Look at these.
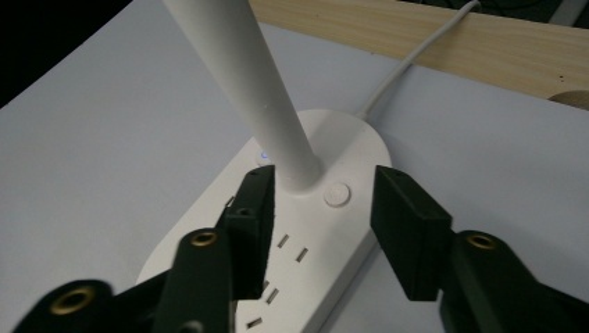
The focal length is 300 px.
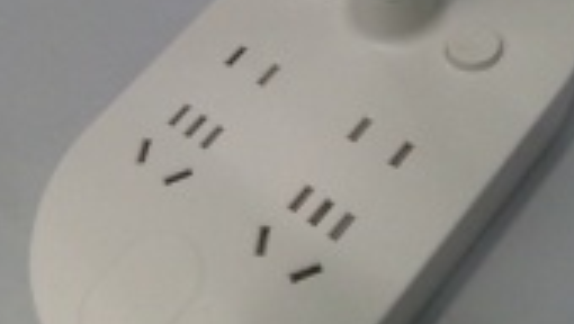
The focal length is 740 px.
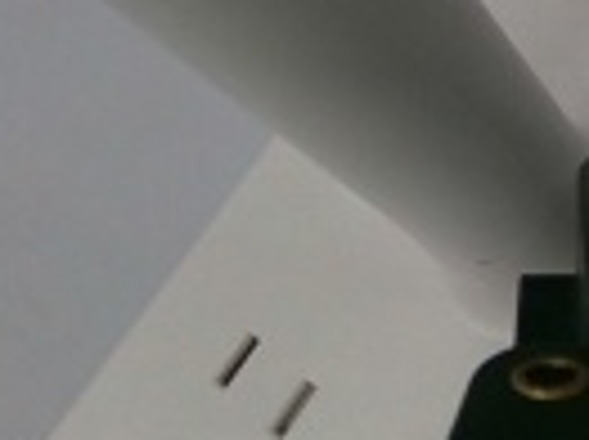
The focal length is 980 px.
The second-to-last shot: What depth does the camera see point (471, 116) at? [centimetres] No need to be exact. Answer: ~19 centimeters
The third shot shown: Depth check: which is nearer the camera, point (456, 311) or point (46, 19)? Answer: Point (456, 311)
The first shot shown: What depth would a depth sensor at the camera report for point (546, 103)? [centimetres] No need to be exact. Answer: ~19 centimeters
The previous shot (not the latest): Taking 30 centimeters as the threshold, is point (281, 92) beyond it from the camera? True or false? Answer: False
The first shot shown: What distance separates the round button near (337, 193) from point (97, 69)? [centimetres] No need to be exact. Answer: ~38 centimeters
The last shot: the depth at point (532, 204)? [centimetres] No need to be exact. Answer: ~8 centimeters
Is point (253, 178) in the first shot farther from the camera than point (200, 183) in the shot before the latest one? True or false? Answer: False
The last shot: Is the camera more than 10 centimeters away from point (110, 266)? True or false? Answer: True
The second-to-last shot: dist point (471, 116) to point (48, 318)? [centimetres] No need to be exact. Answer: ~12 centimeters
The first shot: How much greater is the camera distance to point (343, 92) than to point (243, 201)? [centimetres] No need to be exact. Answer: ~16 centimeters
